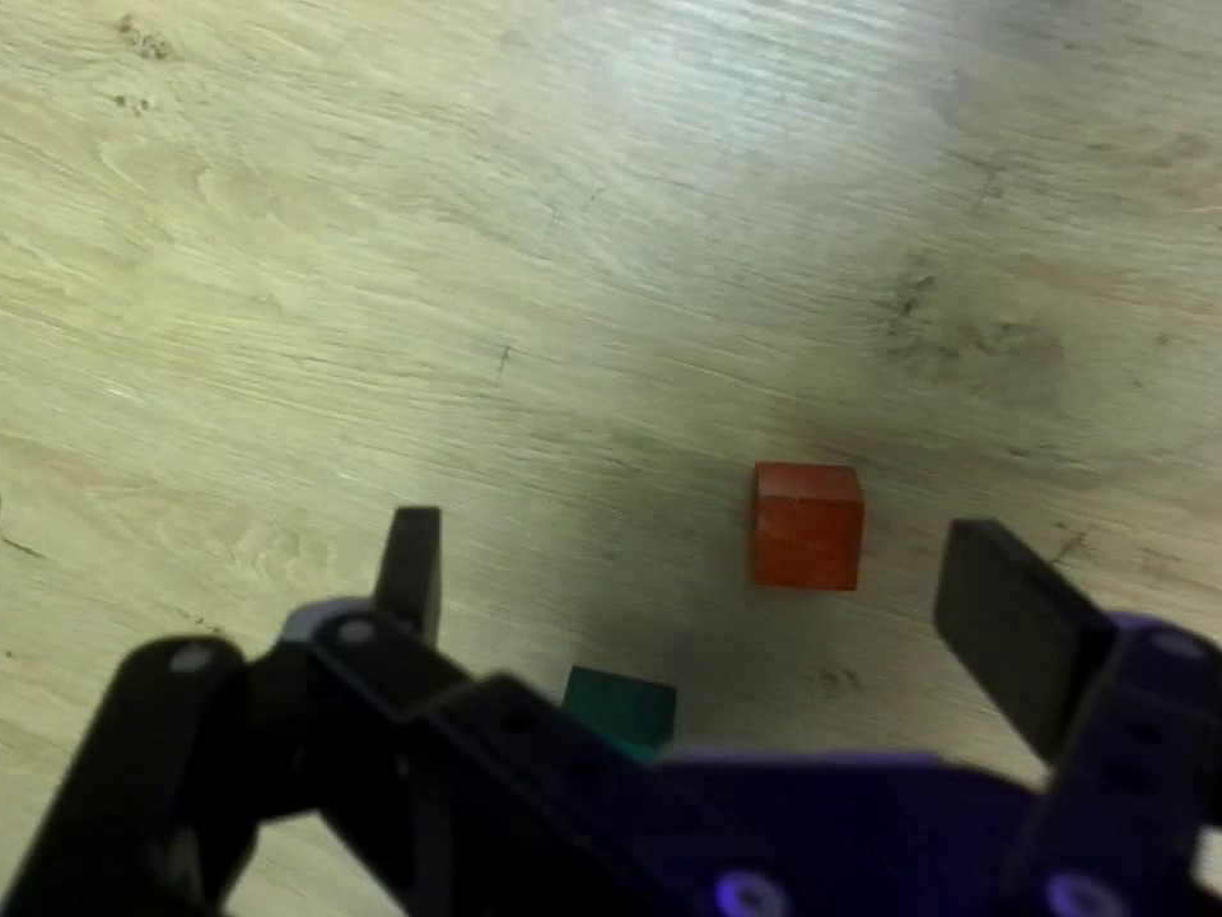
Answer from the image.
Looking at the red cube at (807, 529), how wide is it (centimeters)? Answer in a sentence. The real-world width of the red cube at (807, 529) is close to 4.1 centimeters.
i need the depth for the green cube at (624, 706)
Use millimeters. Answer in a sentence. Seen from the camera, the green cube at (624, 706) lies at a depth of 414 millimeters.
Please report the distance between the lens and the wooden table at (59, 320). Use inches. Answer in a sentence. From where the picture was taken, the wooden table at (59, 320) is about 17.6 inches away.
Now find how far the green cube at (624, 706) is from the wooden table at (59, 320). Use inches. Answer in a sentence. The actual distance between the wooden table at (59, 320) and the green cube at (624, 706) is close to 12.6 inches.
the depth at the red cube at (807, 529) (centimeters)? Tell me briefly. The depth of the red cube at (807, 529) is 35.3 centimeters.
